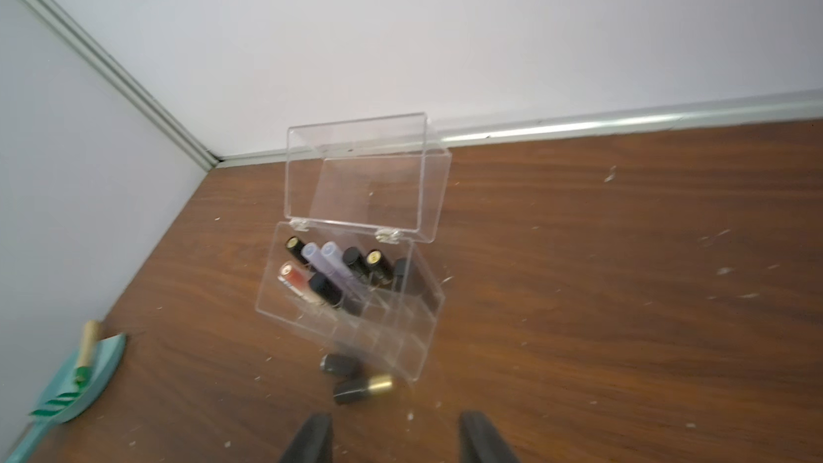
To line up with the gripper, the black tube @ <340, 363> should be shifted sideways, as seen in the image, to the right.
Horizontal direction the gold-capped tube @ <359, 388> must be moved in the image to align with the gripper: right.
